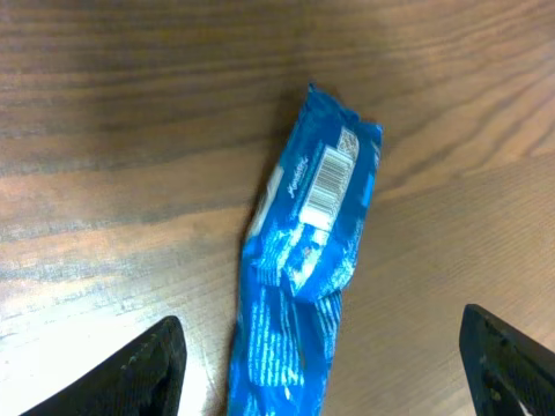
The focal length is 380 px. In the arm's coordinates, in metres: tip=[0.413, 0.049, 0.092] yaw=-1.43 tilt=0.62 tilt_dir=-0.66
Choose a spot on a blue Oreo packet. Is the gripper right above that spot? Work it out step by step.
Blue Oreo packet: pixel (300, 250)
Where the gripper would land: (219, 273)
Offset right in the picture ≈ 0.027 m
Offset up in the picture ≈ 0.014 m
Picture right, in the arm's axes = (cos(yaw), sin(yaw)) = (cos(-1.43), sin(-1.43)) = (0.140, -0.990)
Picture up, in the arm's axes = (-sin(yaw), cos(yaw)) = (0.990, 0.140)
Move = offset right × picture right + offset up × picture up = 0.027 × (0.140, -0.990) + 0.014 × (0.990, 0.140) = (0.018, -0.025) m
Target = tip + move = (0.413, 0.049) + (0.018, -0.025) = (0.431, 0.024) m
Length of the move = √(0.018² + (-0.025)²) = 0.031 m
Lined up (within 0.02 m)? 0.031 ≥ 0.02, so no
